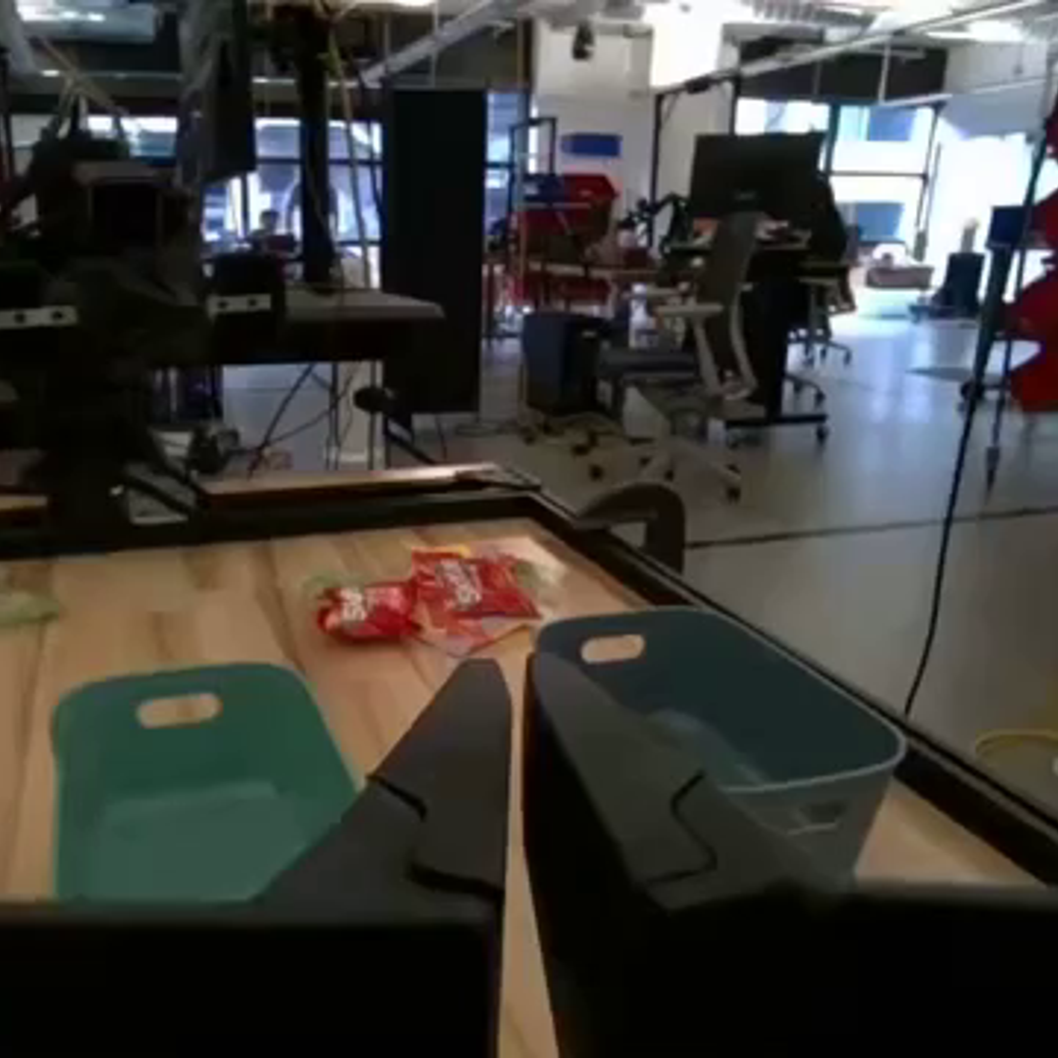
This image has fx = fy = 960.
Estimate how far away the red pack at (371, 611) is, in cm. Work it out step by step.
True size ≈ 5.8 cm
Edges: (318, 611), (412, 611)
Size in pixels = 412 - 318 = 94 px
Distance from the camera = focal length · true size / size in pixels = 960 · 5.8 / 94 = 59.2 cm
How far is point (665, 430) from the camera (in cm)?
459.3
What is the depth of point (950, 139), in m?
4.723
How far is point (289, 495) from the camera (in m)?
0.826
